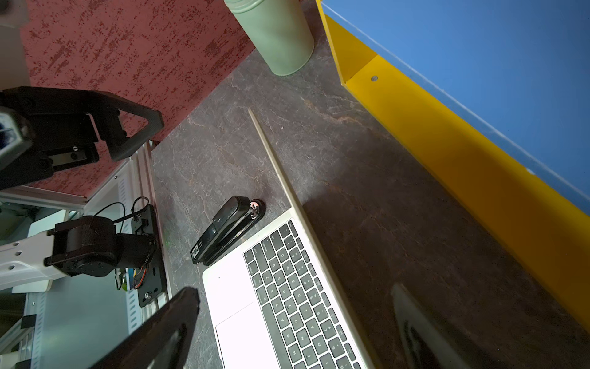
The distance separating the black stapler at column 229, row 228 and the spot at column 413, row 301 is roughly 0.302 m.
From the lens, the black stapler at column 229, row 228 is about 0.343 m away.
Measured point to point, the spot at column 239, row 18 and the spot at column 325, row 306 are 0.428 m apart.
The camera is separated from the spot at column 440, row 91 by 0.158 m.
